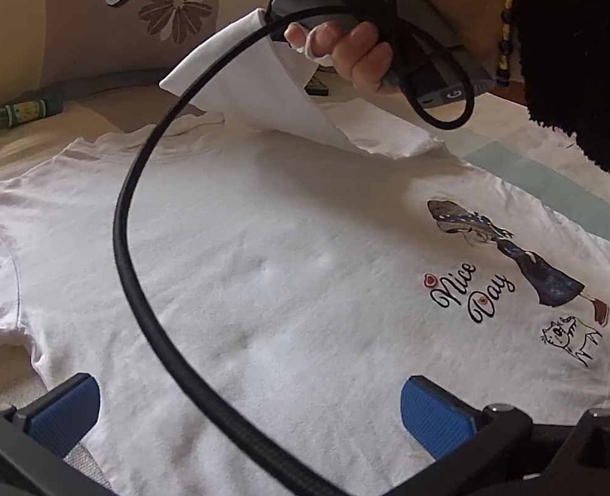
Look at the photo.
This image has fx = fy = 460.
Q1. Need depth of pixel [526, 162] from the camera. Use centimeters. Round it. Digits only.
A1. 55

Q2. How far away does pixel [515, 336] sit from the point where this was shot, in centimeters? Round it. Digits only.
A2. 28

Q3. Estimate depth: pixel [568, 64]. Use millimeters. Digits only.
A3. 194

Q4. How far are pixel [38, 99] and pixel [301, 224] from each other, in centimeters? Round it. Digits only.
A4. 36

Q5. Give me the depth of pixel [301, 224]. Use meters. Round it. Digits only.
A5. 0.35

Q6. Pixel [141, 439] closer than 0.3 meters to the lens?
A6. yes

